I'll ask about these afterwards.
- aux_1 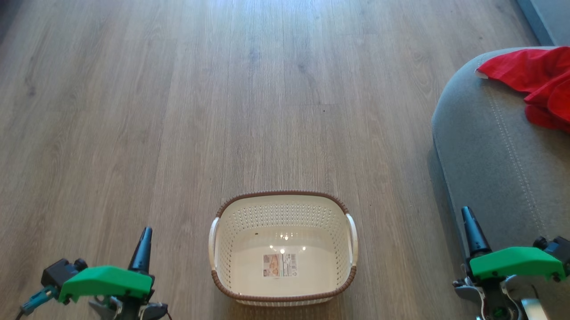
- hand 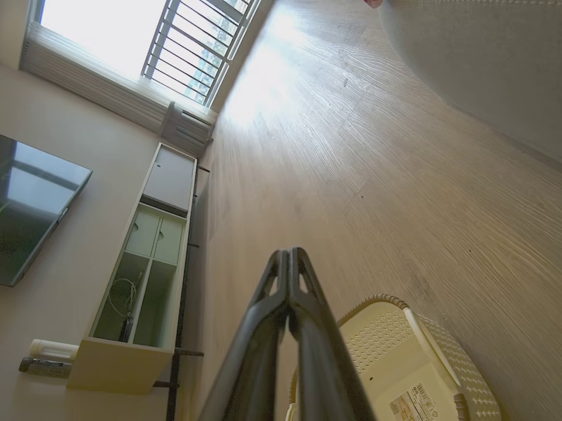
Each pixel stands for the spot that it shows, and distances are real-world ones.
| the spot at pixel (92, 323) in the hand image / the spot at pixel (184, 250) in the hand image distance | 0.63m |
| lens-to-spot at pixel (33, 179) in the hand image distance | 1.96m |
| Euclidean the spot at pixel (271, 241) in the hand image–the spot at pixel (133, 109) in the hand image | 3.08m |
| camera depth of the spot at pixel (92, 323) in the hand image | 1.22m |
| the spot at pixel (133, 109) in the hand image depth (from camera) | 3.39m |
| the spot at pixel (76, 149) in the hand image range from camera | 2.58m |
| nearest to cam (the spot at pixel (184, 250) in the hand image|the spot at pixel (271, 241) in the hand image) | the spot at pixel (271, 241) in the hand image |
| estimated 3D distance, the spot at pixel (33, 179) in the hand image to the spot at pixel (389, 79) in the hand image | 2.29m |
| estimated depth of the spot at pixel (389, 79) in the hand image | 0.84m |
